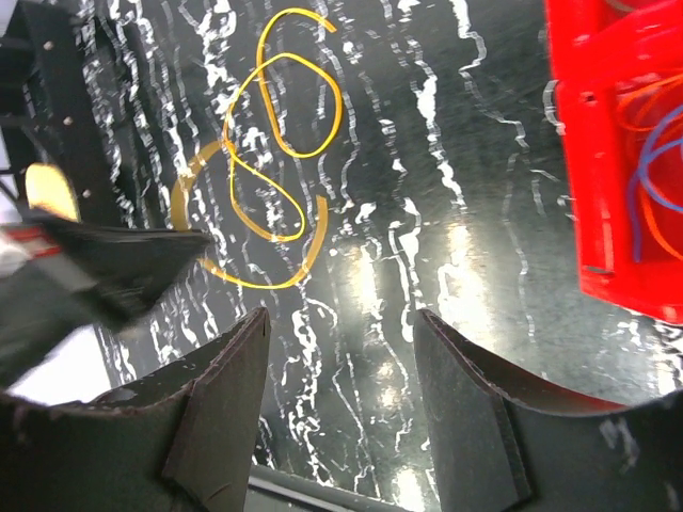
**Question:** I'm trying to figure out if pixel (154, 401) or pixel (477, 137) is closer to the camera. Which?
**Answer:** Pixel (154, 401)

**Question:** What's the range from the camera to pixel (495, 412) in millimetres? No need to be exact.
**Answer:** Approximately 69 mm

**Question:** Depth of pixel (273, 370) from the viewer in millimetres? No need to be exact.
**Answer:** Approximately 475 mm

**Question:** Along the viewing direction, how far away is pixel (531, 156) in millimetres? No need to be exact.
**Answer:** Approximately 271 mm

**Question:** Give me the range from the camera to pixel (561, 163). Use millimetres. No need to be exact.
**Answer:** Approximately 262 mm

